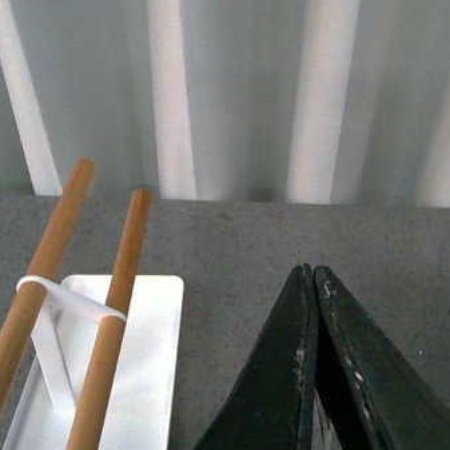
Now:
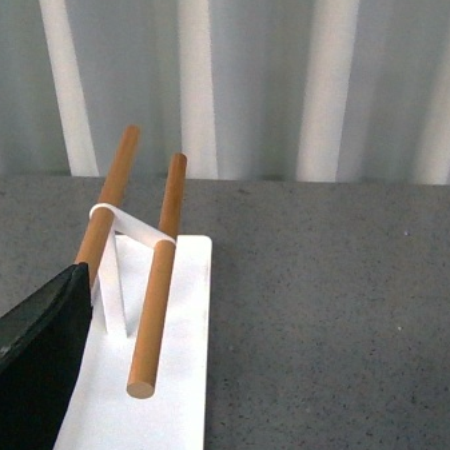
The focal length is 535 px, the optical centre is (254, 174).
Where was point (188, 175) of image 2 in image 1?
[164, 196]
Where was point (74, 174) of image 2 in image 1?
[36, 192]
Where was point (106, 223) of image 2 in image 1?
[32, 305]
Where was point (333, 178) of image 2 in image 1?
[327, 199]
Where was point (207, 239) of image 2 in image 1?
[178, 281]
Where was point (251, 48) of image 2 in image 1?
[233, 55]
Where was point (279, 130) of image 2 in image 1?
[267, 145]
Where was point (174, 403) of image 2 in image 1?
out of view
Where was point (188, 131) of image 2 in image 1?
[164, 146]
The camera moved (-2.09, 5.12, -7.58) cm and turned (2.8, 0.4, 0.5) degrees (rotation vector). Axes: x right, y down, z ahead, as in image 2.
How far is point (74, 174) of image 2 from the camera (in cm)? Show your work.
In image 1: (36, 192)
Lens distortion: small
Corrected for the turn = (36, 192) rotated by (-2.8, -0.4, -0.5) degrees = (31, 220)
Parallax in y = 220 - 174 = 46 px
Pixels from centre = 220 - 174 = 46 px
Depth = (focal length * move down - pixels from centre * move ahead) / parallax = (535 * 5.12 - 46 * (-7.58)) / 46 = (2739.2 - (-348.68)) / 46 = 3087.88 / 46 = 67.1 cm
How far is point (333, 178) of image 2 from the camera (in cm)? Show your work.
In image 1: (327, 199)
Lens distortion: small
Corrected for the turn = (327, 199) rotated by (-2.8, -0.4, -0.5) degrees = (324, 225)
Parallax in y = 225 - 178 = 47 px
Pixels from centre = 225 - 174 = 51 px
Depth = (focal length * move down - pixels from centre * move ahead) / parallax = (535 * 5.12 - 51 * (-7.58)) / 47 = (2739.2 - (-386.58)) / 47 = 3125.78 / 47 = 66.5 cm
